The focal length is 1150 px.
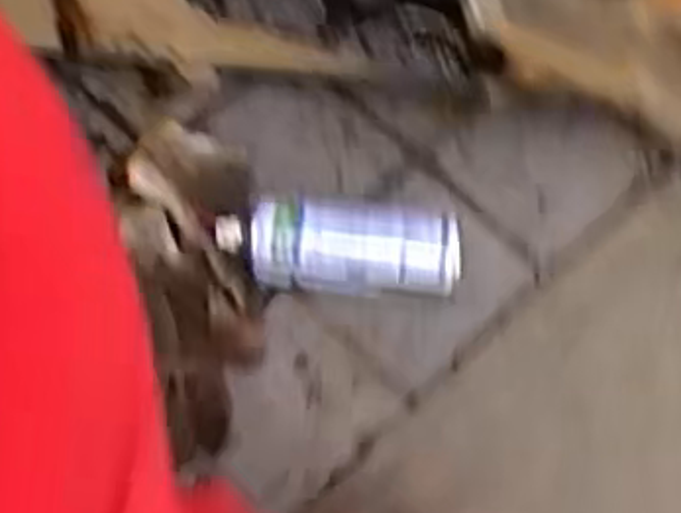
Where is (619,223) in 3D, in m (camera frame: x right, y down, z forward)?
(0.232, -0.028, 0.946)

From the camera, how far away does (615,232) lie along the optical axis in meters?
0.943

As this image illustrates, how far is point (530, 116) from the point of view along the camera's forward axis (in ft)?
3.169

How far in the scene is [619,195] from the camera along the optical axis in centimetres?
94.9

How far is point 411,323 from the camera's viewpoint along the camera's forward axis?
0.928m

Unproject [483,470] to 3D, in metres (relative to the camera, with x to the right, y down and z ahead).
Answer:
(0.119, 0.178, 0.944)

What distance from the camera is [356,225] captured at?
890 mm

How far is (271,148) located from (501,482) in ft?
1.132

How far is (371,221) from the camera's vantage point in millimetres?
889

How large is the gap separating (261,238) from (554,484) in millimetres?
311

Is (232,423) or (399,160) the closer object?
(232,423)

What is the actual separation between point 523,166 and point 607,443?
23.9 centimetres

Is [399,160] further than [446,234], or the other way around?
[399,160]

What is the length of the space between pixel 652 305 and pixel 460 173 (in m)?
0.193

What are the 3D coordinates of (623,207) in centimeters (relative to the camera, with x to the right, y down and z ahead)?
(23.6, -4.1, 95.0)

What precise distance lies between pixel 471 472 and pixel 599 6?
44.0cm

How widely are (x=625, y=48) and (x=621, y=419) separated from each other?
0.363 metres

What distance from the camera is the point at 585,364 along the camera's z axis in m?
0.934

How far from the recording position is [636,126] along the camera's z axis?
3.105 feet

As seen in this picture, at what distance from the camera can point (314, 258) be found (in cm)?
89.0
